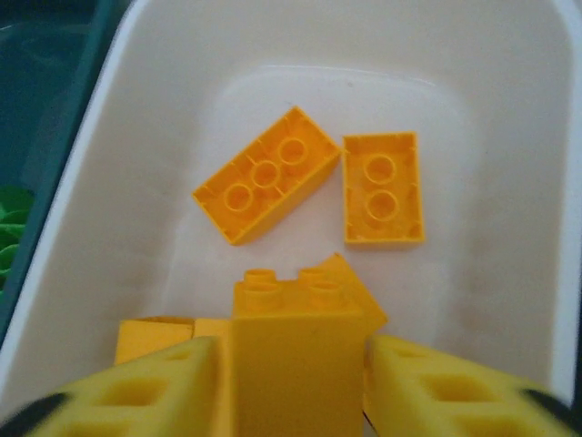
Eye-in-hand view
Query: Next: the spot at x=467, y=130 or the upright orange-yellow brick near x=296, y=364, which is closer to the camera? Reply in plain English.
Result: The upright orange-yellow brick near x=296, y=364 is nearer.
Query: Next: the white bin near x=474, y=64 or the spot at x=533, y=397, which is closer to the camera? Reply in plain English.
Result: The spot at x=533, y=397 is nearer.
Query: Next: the spot at x=280, y=177 or the spot at x=536, y=176, which is closer to the camera? Reply in plain English.
Result: The spot at x=536, y=176 is nearer.
Query: Next: the spot at x=474, y=67 or the spot at x=425, y=123, which is closer to the camera? Reply in plain English.
Result: The spot at x=474, y=67 is nearer.
Query: Work out how far the spot at x=15, y=339 is from the camera's viewpoint. In mm, please. Reply in plain English.
Result: Roughly 115 millimeters from the viewpoint.
Query: Can you estimate how far the spot at x=280, y=177 is from the upright orange-yellow brick near x=296, y=364, in mm? Reply in plain English.
Result: Estimated: 95 millimeters.
